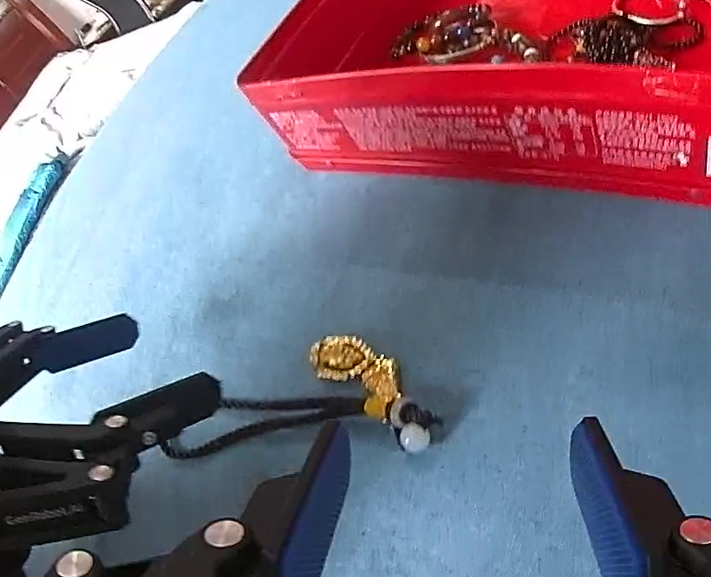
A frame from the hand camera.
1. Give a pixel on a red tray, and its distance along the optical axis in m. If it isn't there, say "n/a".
column 529, row 137, 0.188 meters
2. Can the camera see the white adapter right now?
no
